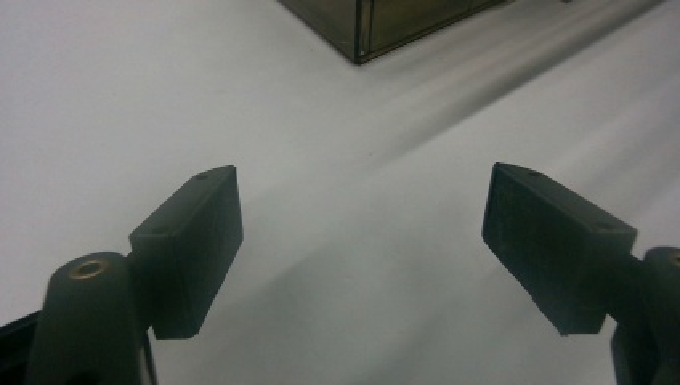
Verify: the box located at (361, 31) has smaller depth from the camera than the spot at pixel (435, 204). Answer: No
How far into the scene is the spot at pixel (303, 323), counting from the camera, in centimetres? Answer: Approximately 10.7 cm
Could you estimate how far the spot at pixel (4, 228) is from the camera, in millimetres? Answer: Approximately 125 mm
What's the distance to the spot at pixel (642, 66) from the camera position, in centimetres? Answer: Approximately 18.1 cm
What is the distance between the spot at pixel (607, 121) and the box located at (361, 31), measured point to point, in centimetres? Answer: Approximately 12.0 cm
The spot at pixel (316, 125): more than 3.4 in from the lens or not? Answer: Yes
